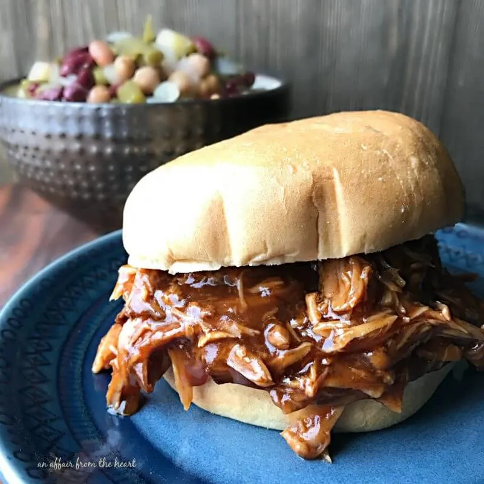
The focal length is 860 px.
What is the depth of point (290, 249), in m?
0.258
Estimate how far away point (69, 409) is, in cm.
27.8
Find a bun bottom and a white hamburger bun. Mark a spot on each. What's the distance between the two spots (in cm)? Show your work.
Bun bottom: pixel (275, 418), depth ≈ 27.5 cm
White hamburger bun: pixel (294, 195), depth ≈ 25.7 cm
Offset across the image ≈ 7.1 cm
Depth offset = 27.5 - 25.7 = 1.8 cm
Distance = √(offset across the image² + depth offset²) = √(7.1² + 1.8²) = 7.3 cm
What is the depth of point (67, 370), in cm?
29.7
